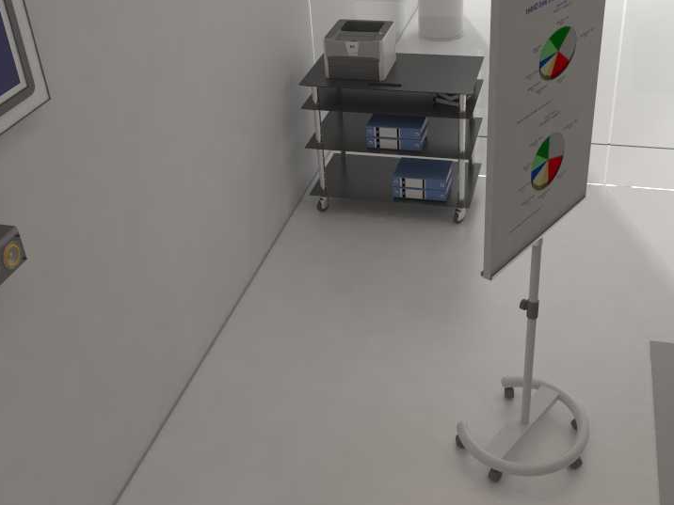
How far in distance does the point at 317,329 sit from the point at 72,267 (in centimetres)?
156

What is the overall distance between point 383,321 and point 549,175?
5.33 feet

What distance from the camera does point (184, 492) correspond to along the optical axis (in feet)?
11.3

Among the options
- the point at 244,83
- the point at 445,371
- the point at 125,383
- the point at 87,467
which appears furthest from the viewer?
the point at 244,83

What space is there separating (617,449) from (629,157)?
2.25 meters

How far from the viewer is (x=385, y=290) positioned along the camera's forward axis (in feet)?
14.6

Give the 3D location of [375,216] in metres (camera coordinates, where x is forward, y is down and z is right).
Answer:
(5.09, -0.22, 0.23)

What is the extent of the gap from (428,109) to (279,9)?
101cm

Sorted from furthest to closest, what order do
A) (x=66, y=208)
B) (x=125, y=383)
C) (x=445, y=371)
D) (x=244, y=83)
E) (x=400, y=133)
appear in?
(x=400, y=133) > (x=244, y=83) > (x=445, y=371) > (x=125, y=383) > (x=66, y=208)

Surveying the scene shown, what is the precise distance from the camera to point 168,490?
3452 millimetres

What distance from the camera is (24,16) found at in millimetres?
2477

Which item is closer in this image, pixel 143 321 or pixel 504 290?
pixel 143 321

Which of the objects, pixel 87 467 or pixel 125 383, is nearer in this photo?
pixel 87 467

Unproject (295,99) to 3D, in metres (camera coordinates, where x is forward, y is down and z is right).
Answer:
(5.05, -0.93, -0.25)

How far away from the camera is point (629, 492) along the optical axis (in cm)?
326

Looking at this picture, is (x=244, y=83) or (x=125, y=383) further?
(x=244, y=83)

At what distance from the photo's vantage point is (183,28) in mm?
3556

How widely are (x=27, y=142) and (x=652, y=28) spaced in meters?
3.50

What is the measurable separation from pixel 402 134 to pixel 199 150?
1.38 metres

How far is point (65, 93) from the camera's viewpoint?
9.20 feet

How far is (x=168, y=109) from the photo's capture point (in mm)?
3505

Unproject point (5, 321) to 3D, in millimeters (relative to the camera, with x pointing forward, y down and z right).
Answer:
(2636, 209, -1019)

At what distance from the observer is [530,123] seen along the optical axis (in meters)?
2.60
